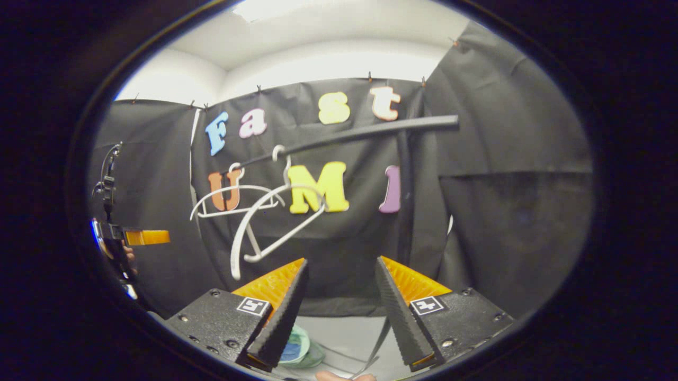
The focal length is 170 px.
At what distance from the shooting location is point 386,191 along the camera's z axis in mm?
778

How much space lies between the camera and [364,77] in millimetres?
723

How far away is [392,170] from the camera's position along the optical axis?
0.761 meters

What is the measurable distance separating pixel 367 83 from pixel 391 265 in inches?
37.99

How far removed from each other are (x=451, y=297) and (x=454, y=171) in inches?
32.77

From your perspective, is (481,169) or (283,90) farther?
(283,90)

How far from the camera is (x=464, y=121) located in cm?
53.4

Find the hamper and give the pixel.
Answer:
[302,344]

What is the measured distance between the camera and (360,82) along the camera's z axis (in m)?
0.730

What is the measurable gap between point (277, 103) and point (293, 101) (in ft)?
0.322

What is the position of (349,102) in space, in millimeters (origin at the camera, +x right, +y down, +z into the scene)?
(48, -528, 750)

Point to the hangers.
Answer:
[233, 211]

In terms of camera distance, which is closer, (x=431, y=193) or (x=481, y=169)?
(x=481, y=169)

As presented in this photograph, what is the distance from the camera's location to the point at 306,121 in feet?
2.565

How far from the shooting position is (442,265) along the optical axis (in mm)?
743

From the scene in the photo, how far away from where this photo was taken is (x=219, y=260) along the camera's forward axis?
2.568 ft

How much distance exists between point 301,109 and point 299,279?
891mm

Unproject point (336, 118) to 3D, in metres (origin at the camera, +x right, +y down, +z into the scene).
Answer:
(-0.019, -0.422, 0.762)
